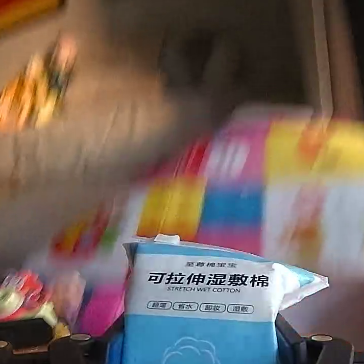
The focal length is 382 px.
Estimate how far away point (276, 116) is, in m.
0.909
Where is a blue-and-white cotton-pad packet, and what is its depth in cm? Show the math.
Position in the image: (200, 334)
Endpoints: (122, 331), (277, 340)
Apparent size = √((277 - 122)² + (340 - 331)²) = 155 px
Actual size ≈ 4.5 cm
Depth = focal length · actual size / apparent size = 382 · 4.5 / 155 = 11.1 cm
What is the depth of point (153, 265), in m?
0.121
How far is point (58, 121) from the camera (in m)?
1.476
